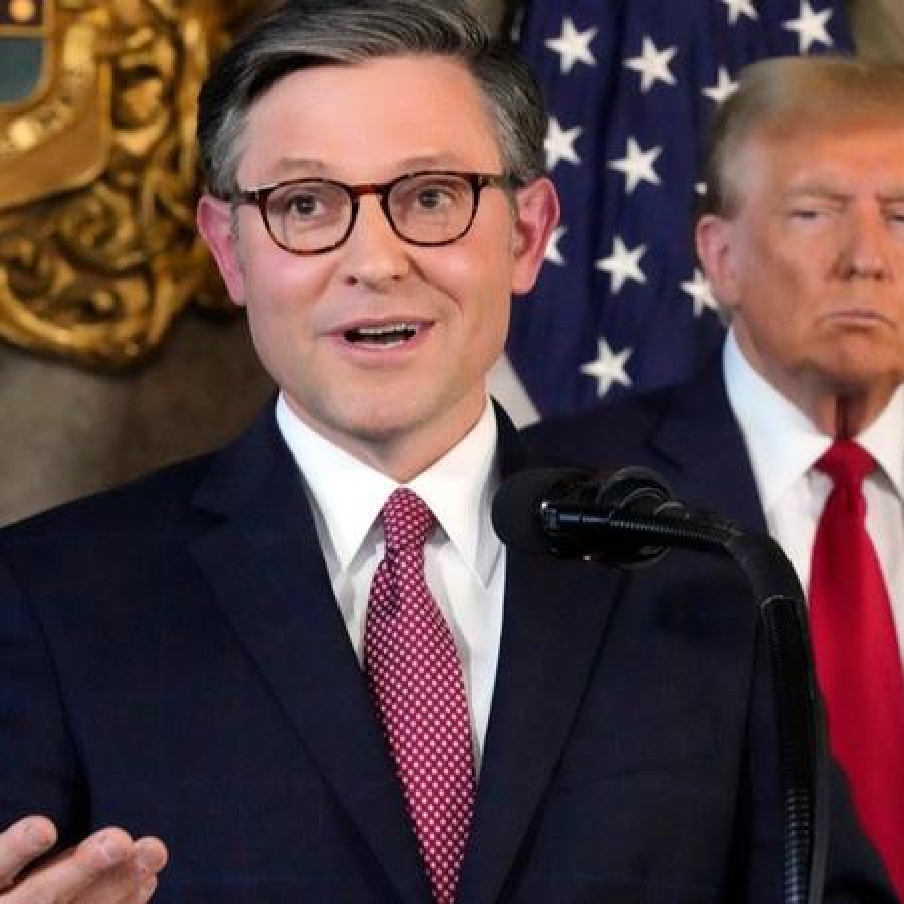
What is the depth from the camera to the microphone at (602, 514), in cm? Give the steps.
Edges: (495, 530), (741, 531)
Real size across the line of sight: about 15.9 cm
Apparent size = sqrt((741 - 495)^2 + (531 - 530)^2) = 246 px
Focal length: about 2650 px
Distance from the camera = focal length * real size / apparent size = 2650 * 15.9 / 246 = 171.3 cm
